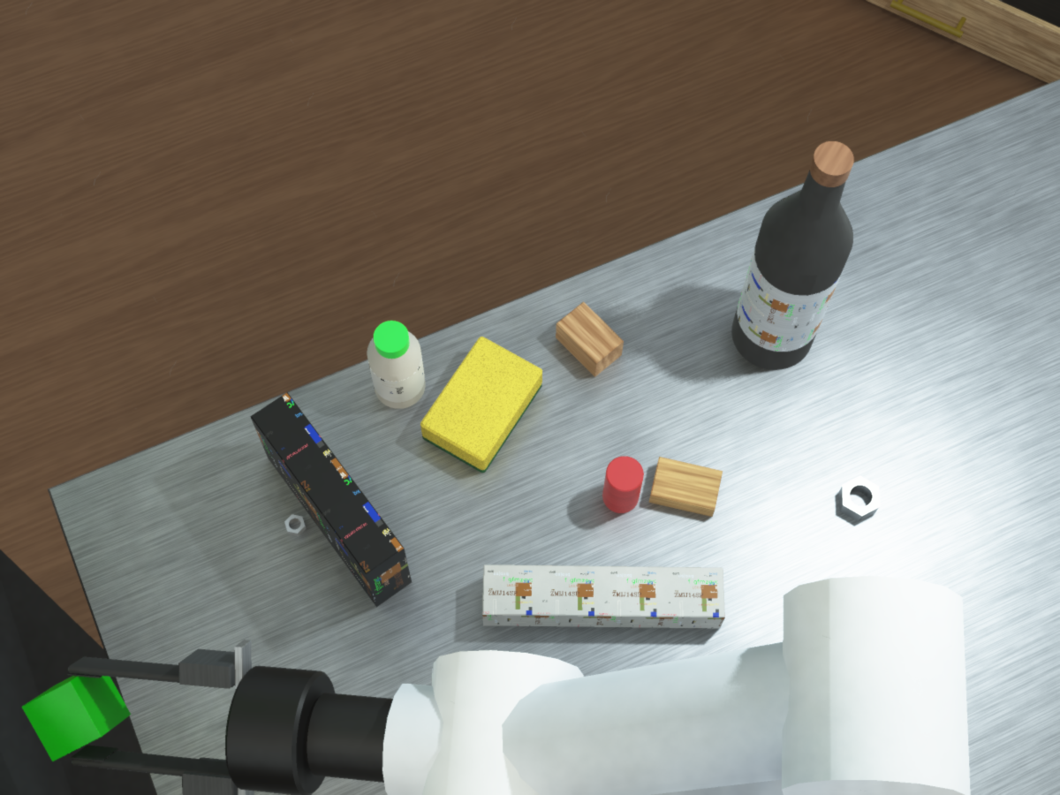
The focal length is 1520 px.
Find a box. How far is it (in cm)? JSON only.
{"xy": [603, 596], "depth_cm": 127.3}
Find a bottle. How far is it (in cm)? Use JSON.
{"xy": [796, 265], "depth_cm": 122.2}
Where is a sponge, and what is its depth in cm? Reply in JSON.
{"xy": [481, 404], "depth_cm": 134.5}
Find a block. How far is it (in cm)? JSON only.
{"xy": [589, 339], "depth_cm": 137.2}
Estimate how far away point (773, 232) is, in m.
1.224
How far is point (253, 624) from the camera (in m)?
1.299
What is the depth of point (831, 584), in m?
0.836
